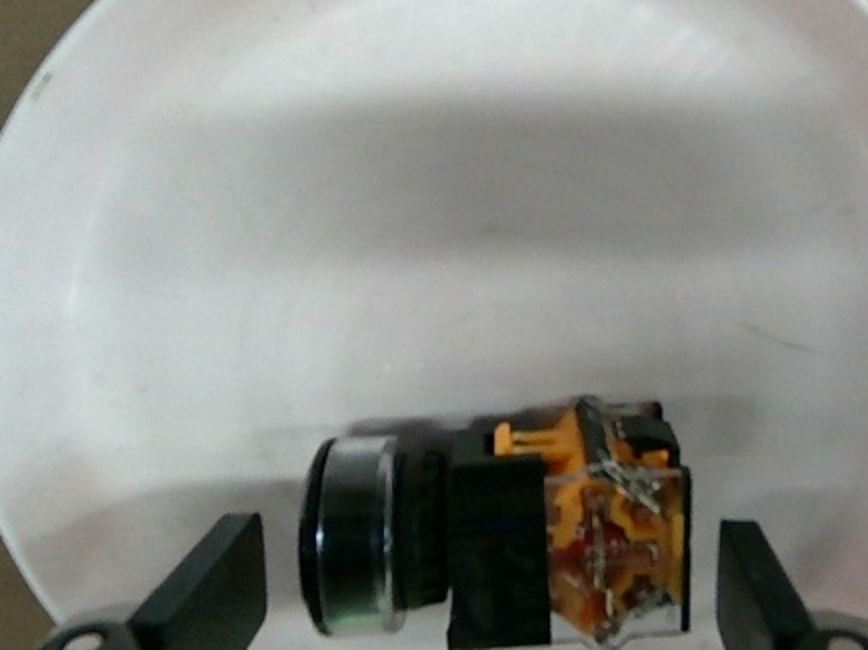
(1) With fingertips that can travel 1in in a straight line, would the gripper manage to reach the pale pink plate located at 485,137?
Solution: no
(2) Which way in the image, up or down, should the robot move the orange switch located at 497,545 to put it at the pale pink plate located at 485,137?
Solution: up
